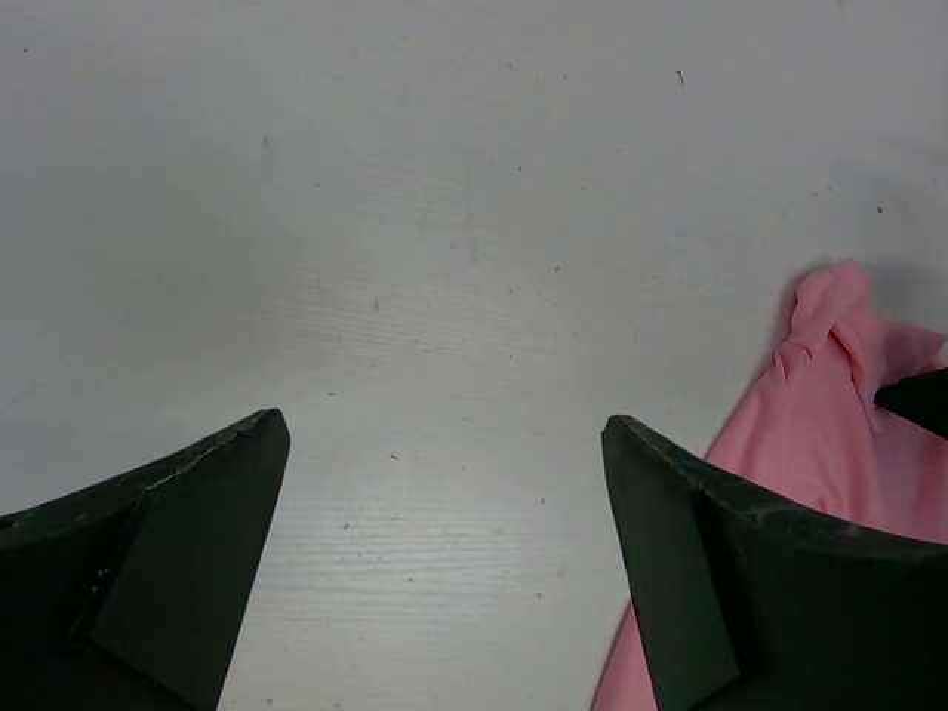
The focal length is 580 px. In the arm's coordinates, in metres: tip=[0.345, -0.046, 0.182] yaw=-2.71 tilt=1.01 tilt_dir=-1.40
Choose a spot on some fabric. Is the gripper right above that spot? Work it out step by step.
Fabric: at (808, 436)
Going straight down, the gripper lands at: (334, 415)
Gap right in the picture ~ 0.337 m
Gap up in the picture ~ -0.017 m
Picture right, in the arm's axes = (cos(yaw), sin(yaw)) = (cos(-2.71), sin(-2.71)) = (-0.908, -0.418)
Picture up, in the arm's axes = (-sin(yaw), cos(yaw)) = (0.418, -0.908)
Move = gap right * picture right + gap up * picture up = 0.337 * (-0.908, -0.418) + (-0.017) * (0.418, -0.908) = (-0.313, -0.125) m
New position = tip + move = (0.345, -0.046) + (-0.313, -0.125) = (0.032, -0.171) m
Distance to move = sqrt((-0.313)**2 + (-0.125)**2) = 0.337 m
Lined up (within 0.02 m)? 0.337 >= 0.02, so no
